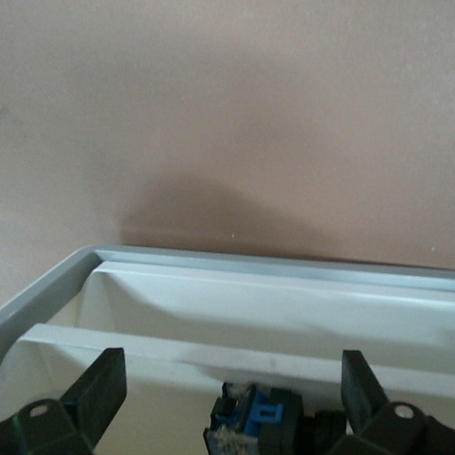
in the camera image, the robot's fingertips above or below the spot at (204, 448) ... above
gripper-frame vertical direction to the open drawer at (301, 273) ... up
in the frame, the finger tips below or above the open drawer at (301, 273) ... below
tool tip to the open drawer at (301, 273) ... 8.2 cm
